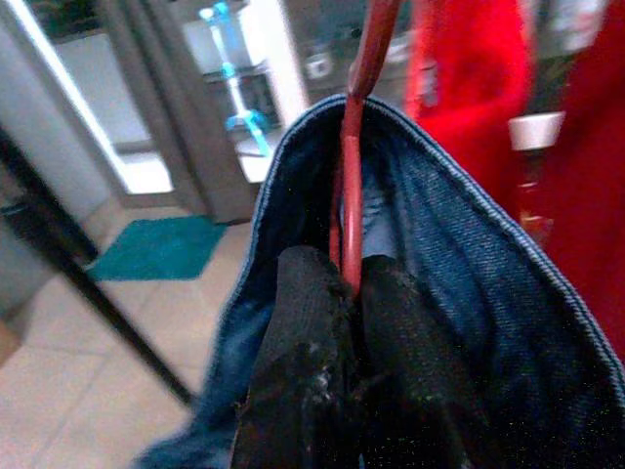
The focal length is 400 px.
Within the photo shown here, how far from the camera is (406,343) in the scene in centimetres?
6.2

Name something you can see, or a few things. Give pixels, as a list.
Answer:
- red hanger [355,126]

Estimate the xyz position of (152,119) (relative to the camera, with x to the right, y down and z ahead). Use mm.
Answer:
(-474, -325, 1166)

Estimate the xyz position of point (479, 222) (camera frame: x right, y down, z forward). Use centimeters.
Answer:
(3.9, -0.2, 9.2)

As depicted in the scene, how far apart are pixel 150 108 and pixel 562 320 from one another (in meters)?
1.239

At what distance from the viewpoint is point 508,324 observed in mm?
88

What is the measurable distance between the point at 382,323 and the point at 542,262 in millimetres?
42

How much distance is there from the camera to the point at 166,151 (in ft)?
4.047

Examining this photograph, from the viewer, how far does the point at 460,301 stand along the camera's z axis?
3.84 inches

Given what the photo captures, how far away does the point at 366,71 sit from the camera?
8.9 cm

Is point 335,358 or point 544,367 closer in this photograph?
point 335,358

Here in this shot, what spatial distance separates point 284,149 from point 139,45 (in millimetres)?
1152

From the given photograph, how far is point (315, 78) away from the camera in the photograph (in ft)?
2.600

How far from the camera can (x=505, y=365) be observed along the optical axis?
0.292 ft

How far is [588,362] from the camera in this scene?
77 millimetres

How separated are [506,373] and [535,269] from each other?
0.025 metres

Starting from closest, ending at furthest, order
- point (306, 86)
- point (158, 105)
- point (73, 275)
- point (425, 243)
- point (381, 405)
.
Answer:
point (381, 405) → point (425, 243) → point (73, 275) → point (306, 86) → point (158, 105)

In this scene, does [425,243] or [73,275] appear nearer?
[425,243]
